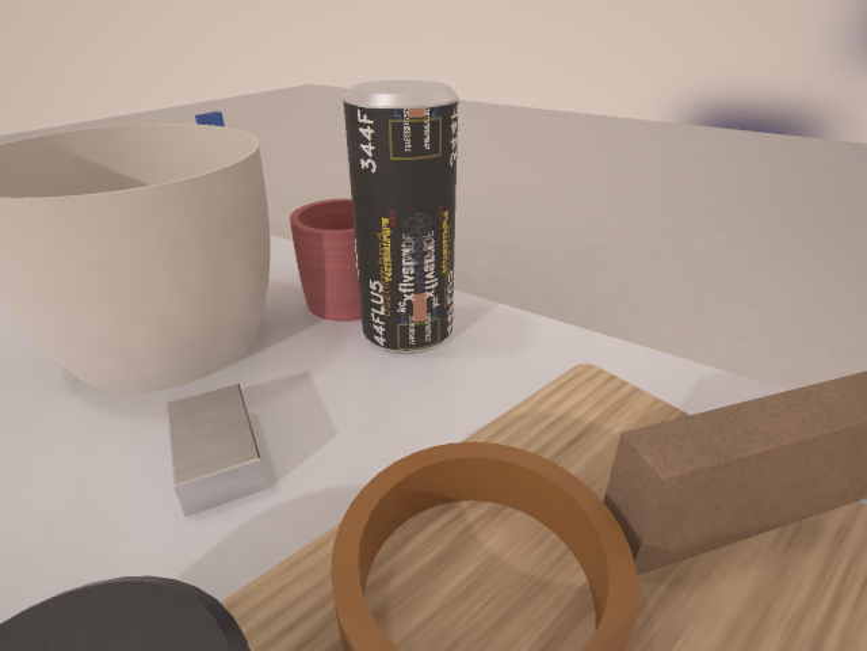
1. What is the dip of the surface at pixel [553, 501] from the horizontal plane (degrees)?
about 90 deg
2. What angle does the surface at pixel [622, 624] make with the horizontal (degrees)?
about 0 deg
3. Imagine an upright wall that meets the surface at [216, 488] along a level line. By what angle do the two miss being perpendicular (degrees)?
about 90 deg
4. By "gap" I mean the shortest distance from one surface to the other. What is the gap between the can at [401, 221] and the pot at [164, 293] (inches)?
about 1.7 in
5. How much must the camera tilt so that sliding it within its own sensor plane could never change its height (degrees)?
about 58 deg
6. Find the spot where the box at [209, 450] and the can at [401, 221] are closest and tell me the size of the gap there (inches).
about 3.0 in
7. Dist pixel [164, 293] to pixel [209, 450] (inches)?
about 2.9 in
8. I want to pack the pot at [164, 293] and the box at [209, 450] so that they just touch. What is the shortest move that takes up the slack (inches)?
about 1.1 in
